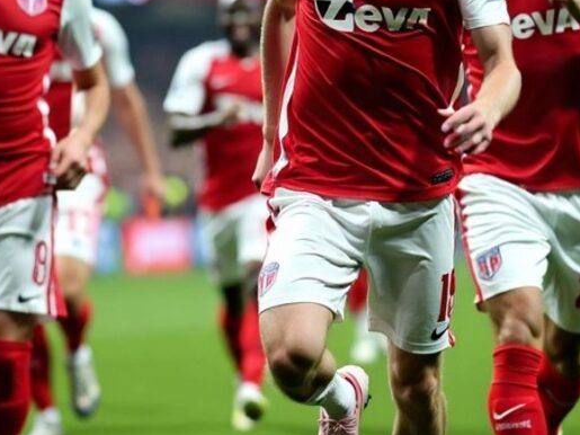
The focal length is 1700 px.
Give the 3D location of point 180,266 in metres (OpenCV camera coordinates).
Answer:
(-1.84, 0.82, 28.82)

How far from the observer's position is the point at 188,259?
95.9 ft

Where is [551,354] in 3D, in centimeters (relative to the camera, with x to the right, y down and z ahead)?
(101, 53, 661)

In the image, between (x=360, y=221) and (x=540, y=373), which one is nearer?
(x=360, y=221)

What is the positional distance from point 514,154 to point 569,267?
48 cm

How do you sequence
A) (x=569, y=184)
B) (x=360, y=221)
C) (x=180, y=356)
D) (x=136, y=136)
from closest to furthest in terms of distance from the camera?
(x=360, y=221) < (x=569, y=184) < (x=136, y=136) < (x=180, y=356)

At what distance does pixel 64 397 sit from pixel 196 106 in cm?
231

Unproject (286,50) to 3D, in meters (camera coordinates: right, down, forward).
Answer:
(-0.01, -0.55, 5.63)

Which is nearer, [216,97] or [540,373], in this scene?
[540,373]

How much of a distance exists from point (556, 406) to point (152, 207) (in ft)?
13.1

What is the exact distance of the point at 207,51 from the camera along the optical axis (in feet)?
36.1

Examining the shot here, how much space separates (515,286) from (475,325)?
12.1 m

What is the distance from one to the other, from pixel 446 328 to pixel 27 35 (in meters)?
2.21

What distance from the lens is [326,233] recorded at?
517cm

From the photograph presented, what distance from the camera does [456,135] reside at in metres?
4.74

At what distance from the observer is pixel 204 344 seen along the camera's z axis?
1618 centimetres

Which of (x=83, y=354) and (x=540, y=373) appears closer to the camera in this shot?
(x=540, y=373)

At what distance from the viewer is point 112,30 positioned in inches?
360

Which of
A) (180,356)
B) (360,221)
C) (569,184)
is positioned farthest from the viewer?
(180,356)

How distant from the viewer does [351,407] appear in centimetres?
543

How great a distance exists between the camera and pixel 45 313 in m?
6.49

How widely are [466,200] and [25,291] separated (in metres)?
1.69

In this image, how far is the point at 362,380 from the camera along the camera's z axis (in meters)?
5.54
